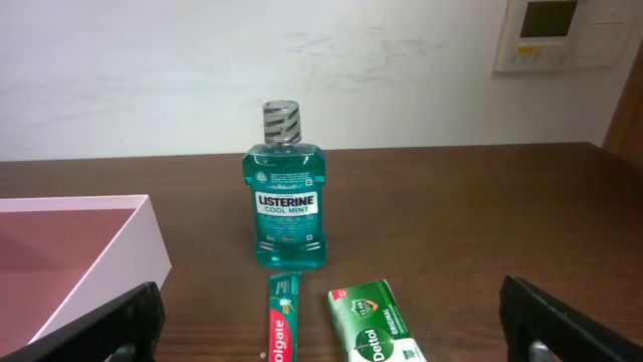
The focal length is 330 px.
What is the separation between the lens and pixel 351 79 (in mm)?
574

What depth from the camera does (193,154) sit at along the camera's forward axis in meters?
0.614

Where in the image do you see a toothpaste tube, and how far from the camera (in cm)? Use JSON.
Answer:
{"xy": [281, 321], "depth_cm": 27.1}

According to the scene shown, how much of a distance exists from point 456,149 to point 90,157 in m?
0.706

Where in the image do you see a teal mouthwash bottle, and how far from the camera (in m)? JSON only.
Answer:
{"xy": [284, 201], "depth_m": 0.302}

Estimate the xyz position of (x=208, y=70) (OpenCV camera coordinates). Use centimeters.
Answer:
(-18.8, -18.6, 55.5)

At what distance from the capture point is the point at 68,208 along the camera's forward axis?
0.311 meters

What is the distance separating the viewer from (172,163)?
0.584 meters

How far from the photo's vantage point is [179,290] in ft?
1.065

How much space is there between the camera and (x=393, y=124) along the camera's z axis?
619 mm

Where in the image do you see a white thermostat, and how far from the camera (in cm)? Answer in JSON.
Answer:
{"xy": [563, 29], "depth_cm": 53.6}

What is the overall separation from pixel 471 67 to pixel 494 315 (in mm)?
440

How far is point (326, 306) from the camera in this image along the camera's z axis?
30.4cm

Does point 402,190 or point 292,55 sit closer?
point 402,190

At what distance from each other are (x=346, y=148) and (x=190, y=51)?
1.056 feet

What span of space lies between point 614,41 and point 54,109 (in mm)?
984

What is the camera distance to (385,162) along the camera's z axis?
578 mm

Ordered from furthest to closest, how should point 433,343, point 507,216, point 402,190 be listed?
point 402,190 > point 507,216 > point 433,343

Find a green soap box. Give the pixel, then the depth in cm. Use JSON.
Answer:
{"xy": [375, 324], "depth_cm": 25.2}

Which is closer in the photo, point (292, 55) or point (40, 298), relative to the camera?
point (40, 298)

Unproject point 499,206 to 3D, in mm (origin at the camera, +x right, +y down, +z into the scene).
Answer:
(251, 37, 449)
